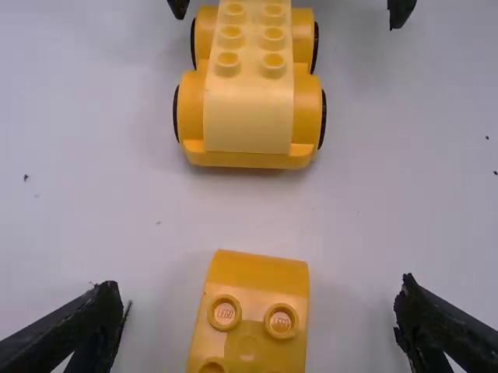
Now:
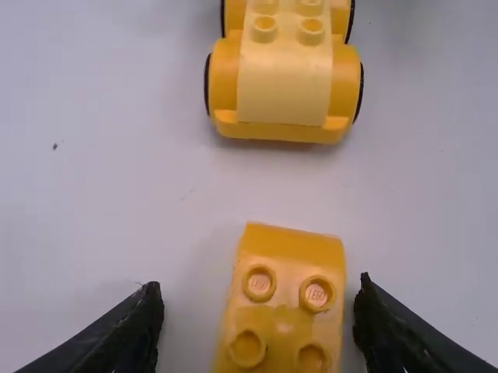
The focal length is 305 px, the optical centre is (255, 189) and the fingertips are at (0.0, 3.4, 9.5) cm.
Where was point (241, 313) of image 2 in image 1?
[206, 344]
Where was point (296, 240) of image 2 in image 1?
[260, 269]
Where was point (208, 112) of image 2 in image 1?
[178, 141]
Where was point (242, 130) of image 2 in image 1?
[211, 158]
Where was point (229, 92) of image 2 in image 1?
[197, 122]
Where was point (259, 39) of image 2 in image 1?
[223, 73]
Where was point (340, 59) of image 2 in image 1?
[302, 89]
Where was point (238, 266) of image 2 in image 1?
[205, 297]
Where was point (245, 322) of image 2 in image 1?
[210, 353]
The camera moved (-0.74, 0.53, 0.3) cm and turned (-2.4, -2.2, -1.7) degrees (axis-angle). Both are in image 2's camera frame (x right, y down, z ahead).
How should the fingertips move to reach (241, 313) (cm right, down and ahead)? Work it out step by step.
Match in image 1: (206, 344)
Lens distortion: small
Without the rotation = (206, 344) rotated by (2.4, 2.2, 1.7) degrees = (215, 326)
Disparity in x = 215 - 241 = -26 px
Pixels from centre = 215 - 255 = -40 px
Depth = (focal length * move right - pixels from centre * move ahead) / disparity = (305 * (-0.74) - (-40) * 0.3) / (-26) = (-225.7 - (-12)) / (-26) = -213.7 / (-26) = 8.2 cm
Right of the camera = (x - centre x) * depth / focal length = (241 - 255) * 8.2 / 305 = -0.4 cm
Down from the camera = (y - centre y) * depth / focal length = (313 - 189) * 8.2 / 305 = 3.3 cm
Offset = (right, down, depth) - fingertips = (-0.4, 3.3, 8.2) - (0.0, 3.4, 9.5) = (-0.4, -0.1, -1.3) cm
Between the fingers? yes
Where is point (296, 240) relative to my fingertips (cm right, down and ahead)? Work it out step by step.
Match in image 1: (260, 269)
Lens distortion: small
Without the rotation = (260, 269) rotated by (2.4, 2.2, 1.7) degrees = (269, 256)
Disparity in x = 269 - 296 = -27 px
Pixels from centre = 269 - 255 = 14 px
Depth = (focal length * move right - pixels from centre * move ahead) / disparity = (305 * (-0.74) - 14 * 0.3) / (-27) = (-225.7 - 4.2) / (-27) = -229.9 / (-27) = 8.5 cm
Right of the camera = (x - centre x) * depth / focal length = (296 - 255) * 8.5 / 305 = 1.1 cm
Down from the camera = (y - centre y) * depth / focal length = (240 - 189) * 8.5 / 305 = 1.4 cm
Offset = (right, down, depth) - fingertips = (1.1, 1.4, 8.5) - (0.0, 3.4, 9.5) = (1.1, -2.0, -1.0) cm
Between the fingers? no
